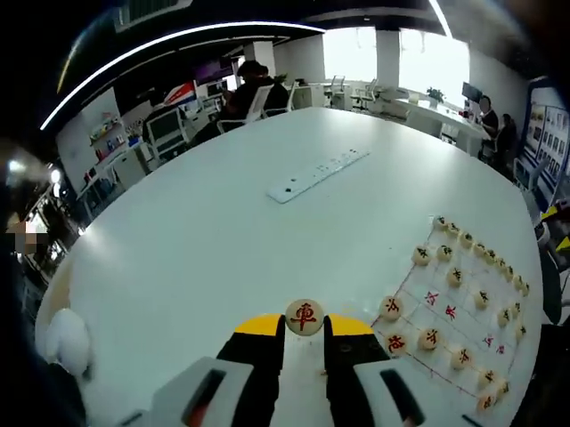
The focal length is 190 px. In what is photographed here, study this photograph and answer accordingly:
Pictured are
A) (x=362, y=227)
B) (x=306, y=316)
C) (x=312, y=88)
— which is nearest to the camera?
(x=306, y=316)

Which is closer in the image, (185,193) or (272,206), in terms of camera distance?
(272,206)

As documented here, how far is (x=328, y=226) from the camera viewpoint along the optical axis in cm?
27.6

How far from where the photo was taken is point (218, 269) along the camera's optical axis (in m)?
0.240

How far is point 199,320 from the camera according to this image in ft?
0.617

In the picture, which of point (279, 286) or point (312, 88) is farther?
point (312, 88)

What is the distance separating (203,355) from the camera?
158mm

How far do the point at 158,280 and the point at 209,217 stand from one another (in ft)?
0.488

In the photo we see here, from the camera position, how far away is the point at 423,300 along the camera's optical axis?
0.588ft

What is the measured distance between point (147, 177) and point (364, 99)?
417.3cm

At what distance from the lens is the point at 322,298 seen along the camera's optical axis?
0.202 meters

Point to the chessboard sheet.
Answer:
(459, 311)

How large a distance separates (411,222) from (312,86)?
3.697m

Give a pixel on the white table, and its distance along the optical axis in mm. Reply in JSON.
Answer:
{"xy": [206, 240], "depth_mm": 279}

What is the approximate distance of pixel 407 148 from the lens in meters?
0.469

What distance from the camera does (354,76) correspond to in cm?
322.8

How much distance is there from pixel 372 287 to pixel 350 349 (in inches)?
5.81

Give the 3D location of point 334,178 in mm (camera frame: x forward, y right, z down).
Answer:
(365, 72, -103)

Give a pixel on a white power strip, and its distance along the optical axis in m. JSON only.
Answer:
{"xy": [317, 174], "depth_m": 0.378}

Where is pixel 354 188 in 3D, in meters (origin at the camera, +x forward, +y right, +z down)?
(0.336, 0.104, -0.077)
